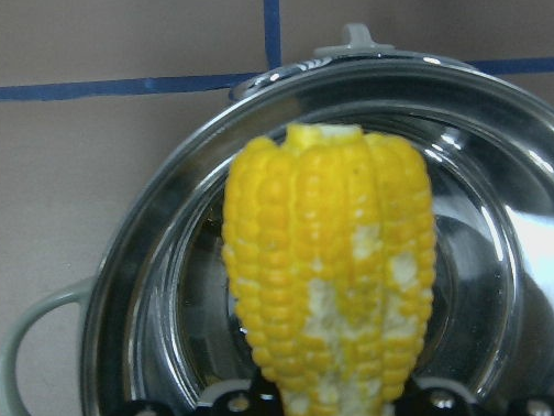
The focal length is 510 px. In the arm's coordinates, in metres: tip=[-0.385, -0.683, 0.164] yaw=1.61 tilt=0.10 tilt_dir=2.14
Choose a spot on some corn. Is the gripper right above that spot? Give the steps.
Corn: pixel (328, 253)
Going straight down, the gripper lands at: (324, 358)
Offset right in the image ≈ -0.005 m
Offset up in the image ≈ 0.042 m
Image right, in the arm's axes = (cos(yaw), sin(yaw)) = (cos(1.61), sin(1.61)) = (-0.039, 0.999)
Image up, in the arm's axes = (-sin(yaw), cos(yaw)) = (-0.999, -0.039)
Move = offset right × image right + offset up × image up = -0.005 × (-0.039, 0.999) + 0.042 × (-0.999, -0.039) = (-0.042, -0.007) m
New position = tip + move = (-0.385, -0.683) + (-0.042, -0.007) = (-0.427, -0.690) m
Length of the move = √((-0.042)² + (-0.007)²) = 0.043 m
Lined up (within 0.02 m)? 0.043 ≥ 0.02, so no
